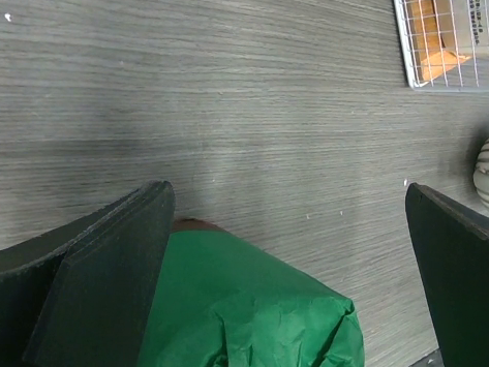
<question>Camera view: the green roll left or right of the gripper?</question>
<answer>left</answer>
